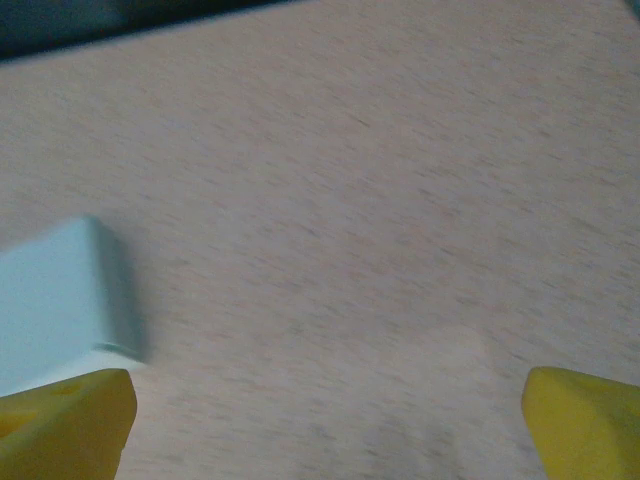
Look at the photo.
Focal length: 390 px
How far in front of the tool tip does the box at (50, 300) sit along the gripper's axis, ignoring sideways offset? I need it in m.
0.132 m
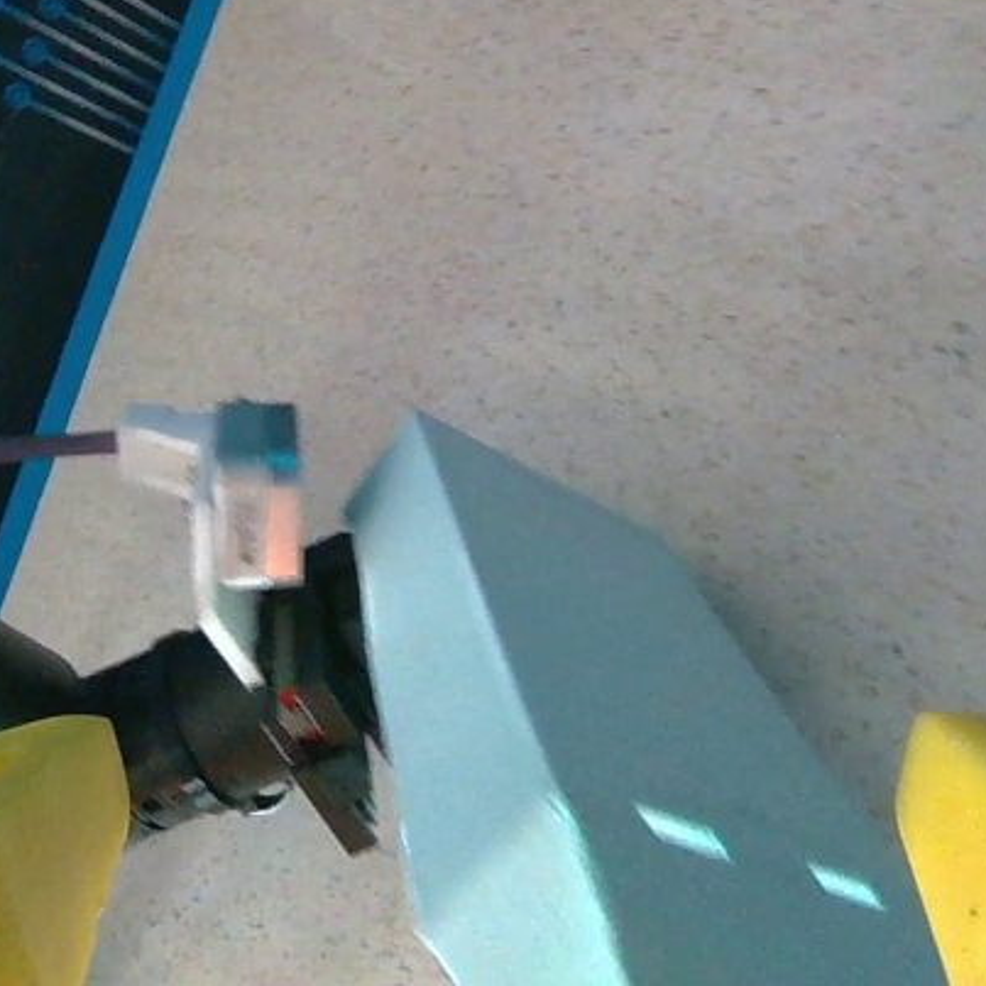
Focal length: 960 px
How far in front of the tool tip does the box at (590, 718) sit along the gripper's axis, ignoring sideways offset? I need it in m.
0.070 m
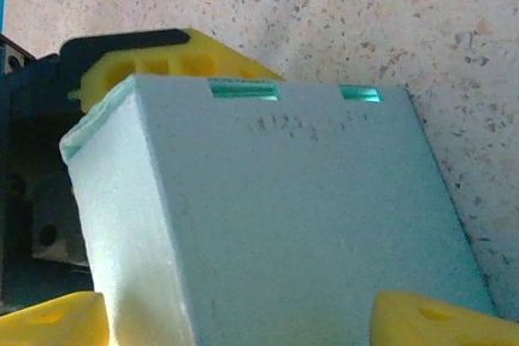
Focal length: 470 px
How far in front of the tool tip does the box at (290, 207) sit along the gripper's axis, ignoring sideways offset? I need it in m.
0.019 m
